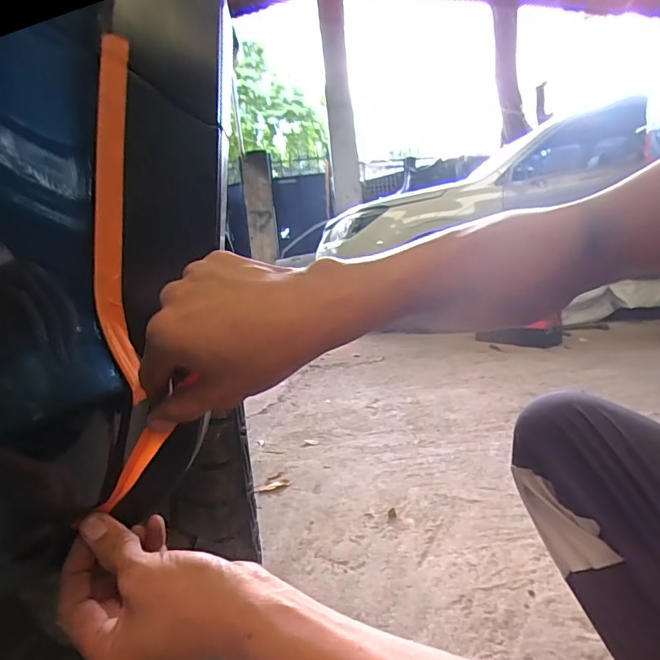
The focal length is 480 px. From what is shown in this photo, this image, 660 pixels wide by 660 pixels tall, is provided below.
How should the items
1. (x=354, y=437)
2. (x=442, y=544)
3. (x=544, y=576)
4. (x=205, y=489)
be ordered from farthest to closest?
(x=354, y=437) → (x=442, y=544) → (x=544, y=576) → (x=205, y=489)

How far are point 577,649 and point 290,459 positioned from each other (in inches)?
35.84

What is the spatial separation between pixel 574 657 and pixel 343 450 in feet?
2.906

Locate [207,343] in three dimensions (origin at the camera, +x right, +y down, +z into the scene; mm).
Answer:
(-68, 8, 269)

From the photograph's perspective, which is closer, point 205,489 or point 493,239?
point 493,239

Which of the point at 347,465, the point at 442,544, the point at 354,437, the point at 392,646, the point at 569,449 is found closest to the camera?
the point at 392,646

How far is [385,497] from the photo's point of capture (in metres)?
1.176

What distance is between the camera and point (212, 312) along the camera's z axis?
271mm

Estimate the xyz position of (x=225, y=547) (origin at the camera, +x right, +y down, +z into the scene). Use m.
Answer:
(-0.121, 0.251, 0.556)

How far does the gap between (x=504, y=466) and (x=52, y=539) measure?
118.2 cm

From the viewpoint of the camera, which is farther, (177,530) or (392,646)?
(177,530)

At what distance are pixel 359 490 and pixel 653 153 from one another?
2.081 metres

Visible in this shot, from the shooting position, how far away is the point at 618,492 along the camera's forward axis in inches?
15.45

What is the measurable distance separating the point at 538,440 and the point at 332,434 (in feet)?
4.017

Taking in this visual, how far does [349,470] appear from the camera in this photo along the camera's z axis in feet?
4.463

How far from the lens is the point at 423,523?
104.4 centimetres

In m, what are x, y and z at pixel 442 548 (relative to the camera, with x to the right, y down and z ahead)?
(0.224, 0.433, 0.954)

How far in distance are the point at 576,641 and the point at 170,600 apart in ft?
2.259

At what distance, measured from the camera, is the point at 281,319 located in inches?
10.54

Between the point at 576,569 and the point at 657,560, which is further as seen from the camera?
the point at 576,569

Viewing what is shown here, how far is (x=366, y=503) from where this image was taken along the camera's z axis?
1167 millimetres

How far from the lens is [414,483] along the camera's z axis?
1241 mm

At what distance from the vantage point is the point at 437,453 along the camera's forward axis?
141.6 centimetres
